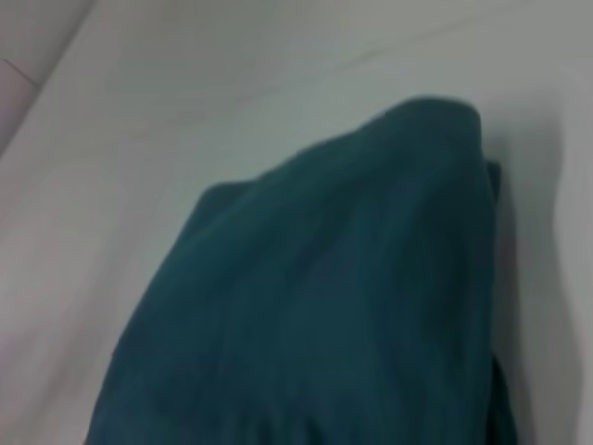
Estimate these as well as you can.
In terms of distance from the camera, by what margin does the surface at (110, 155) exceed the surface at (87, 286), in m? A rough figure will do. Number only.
0.13
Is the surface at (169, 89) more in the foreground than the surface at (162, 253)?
No
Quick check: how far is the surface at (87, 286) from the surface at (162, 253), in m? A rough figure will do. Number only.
0.10
